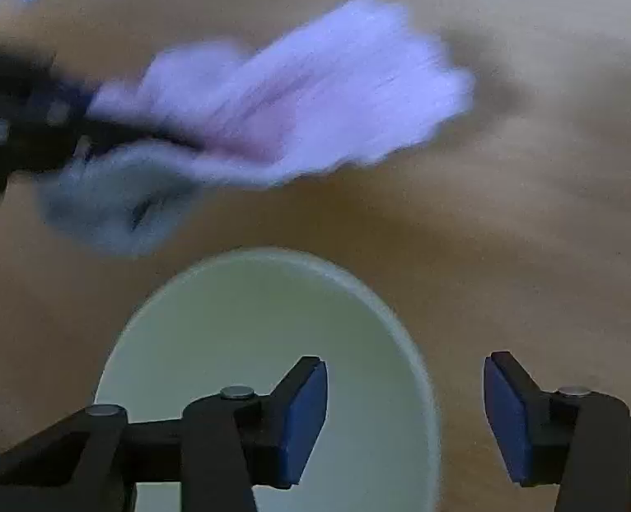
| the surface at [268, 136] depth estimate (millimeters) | 202 |
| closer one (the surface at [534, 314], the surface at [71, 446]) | surface at [71, 446] |
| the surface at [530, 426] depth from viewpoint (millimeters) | 93 |
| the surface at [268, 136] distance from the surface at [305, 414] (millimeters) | 117 |
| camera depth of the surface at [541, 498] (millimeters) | 193 |
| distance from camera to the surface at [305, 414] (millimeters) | 107 |
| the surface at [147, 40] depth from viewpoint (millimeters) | 367 |
